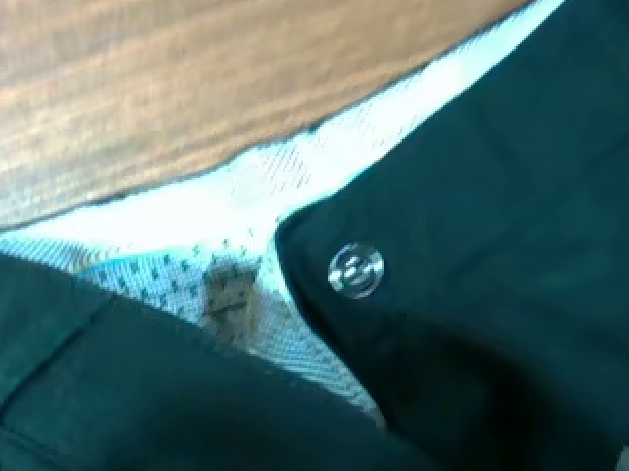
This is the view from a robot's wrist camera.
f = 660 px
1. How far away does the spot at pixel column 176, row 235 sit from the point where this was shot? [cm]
21.2 cm
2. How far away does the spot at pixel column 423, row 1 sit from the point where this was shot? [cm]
21.7 cm
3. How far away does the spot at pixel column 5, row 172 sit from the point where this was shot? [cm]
22.5 cm
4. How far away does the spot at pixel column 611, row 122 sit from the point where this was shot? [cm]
17.8 cm
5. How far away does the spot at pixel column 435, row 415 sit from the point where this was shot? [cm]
17.6 cm
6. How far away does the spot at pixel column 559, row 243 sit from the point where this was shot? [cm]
17.8 cm
